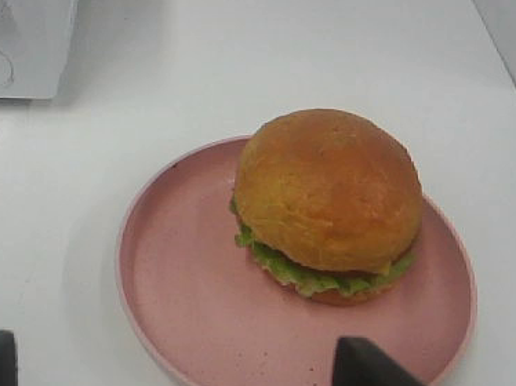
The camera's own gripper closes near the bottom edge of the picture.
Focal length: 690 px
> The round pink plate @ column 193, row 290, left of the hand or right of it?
Right
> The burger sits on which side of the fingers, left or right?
Right
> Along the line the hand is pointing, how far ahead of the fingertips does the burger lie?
Roughly 227 mm
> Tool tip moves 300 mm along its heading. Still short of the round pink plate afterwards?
No
